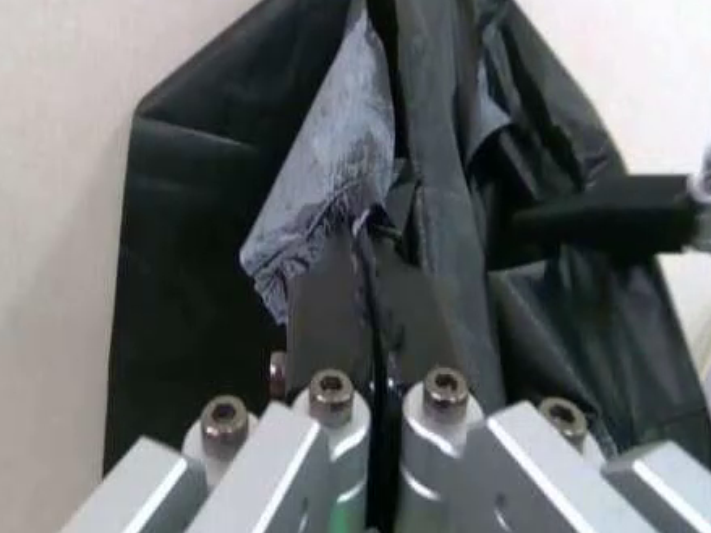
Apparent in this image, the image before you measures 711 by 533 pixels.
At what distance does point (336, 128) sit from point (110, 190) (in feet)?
0.70

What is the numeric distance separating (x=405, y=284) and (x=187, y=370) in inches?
10.03

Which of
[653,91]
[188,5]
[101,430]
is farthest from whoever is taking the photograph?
[653,91]

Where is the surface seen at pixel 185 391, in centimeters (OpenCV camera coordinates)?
(-11.3, 6.3, 34.3)

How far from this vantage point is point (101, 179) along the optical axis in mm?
309

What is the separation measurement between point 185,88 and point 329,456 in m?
0.26

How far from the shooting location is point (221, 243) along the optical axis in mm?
322

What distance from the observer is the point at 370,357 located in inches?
4.11

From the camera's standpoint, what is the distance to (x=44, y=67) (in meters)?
0.28

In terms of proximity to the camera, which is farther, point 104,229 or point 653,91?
point 653,91

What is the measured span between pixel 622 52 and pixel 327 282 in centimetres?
42.7

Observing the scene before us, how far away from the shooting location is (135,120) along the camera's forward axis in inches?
11.56

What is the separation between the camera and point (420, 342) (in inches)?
4.12

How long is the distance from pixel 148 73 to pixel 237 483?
0.28 metres

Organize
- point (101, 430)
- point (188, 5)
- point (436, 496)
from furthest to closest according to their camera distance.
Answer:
point (101, 430) > point (188, 5) > point (436, 496)

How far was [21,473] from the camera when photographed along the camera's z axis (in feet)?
1.15

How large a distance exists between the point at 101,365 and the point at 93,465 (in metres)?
0.07

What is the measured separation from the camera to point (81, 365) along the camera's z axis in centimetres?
34.2

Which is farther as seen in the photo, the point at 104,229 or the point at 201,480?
the point at 104,229

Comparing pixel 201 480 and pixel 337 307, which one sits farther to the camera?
pixel 337 307

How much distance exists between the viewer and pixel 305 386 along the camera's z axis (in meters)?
0.09

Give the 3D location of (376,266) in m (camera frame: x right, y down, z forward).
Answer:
(0.005, 0.000, 0.127)

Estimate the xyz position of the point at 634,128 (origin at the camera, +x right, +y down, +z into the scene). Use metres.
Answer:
(0.249, -0.093, 0.489)
